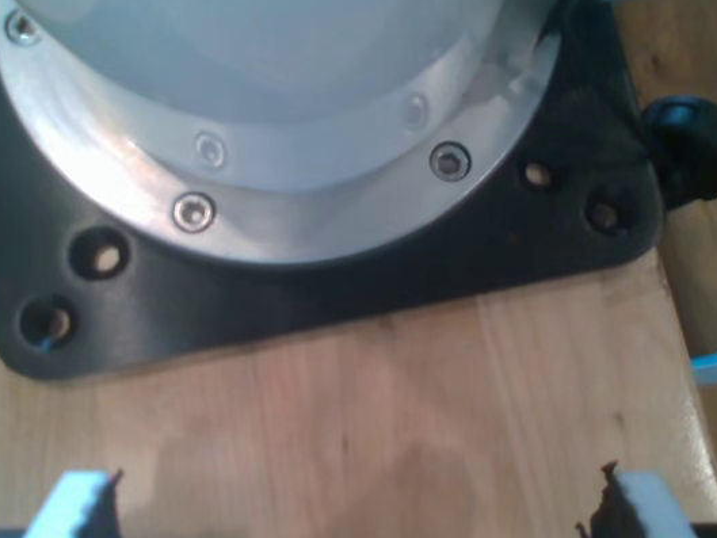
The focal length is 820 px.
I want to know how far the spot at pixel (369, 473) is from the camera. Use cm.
17.6
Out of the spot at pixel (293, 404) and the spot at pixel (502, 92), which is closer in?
spot at pixel (502, 92)
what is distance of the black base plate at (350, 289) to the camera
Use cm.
16.8
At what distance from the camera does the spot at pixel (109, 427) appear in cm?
17.7
